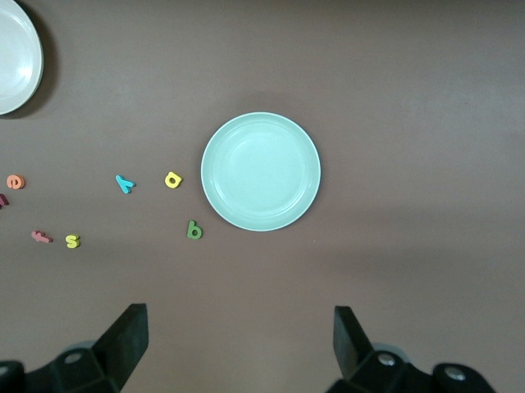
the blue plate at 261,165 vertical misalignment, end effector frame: 0.070 m up
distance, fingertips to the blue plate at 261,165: 0.397 m
